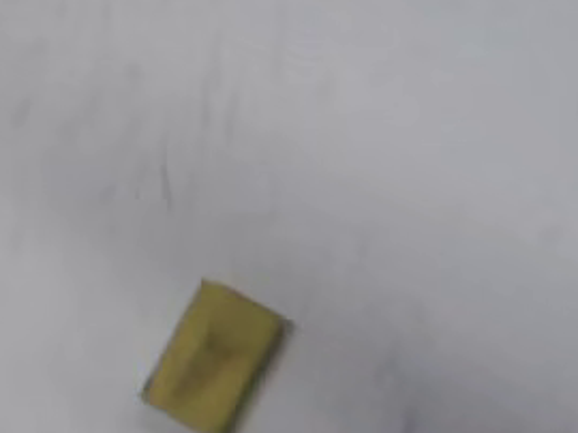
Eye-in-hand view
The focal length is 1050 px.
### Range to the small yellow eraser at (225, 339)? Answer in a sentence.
It's 0.236 m away.

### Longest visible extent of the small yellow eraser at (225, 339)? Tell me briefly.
Estimated 0.031 m.

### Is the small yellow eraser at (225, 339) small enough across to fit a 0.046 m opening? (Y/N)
Y

